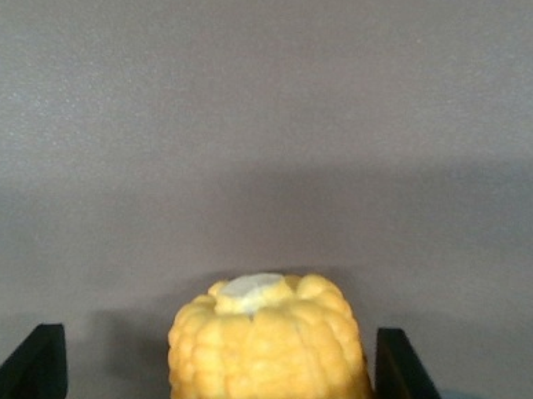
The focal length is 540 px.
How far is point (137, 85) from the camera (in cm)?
16.3
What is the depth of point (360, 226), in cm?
16.3
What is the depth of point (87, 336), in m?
0.16
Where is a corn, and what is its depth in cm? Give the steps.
Pixel: (267, 374)
Edge pixels: (170, 374), (367, 374)
Size in pixels = 367 − 170 = 197 px
Real size ≈ 5.0 cm
Depth = focal length × real size ÷ size in pixels = 540 × 5.0 ÷ 197 = 13.7 cm
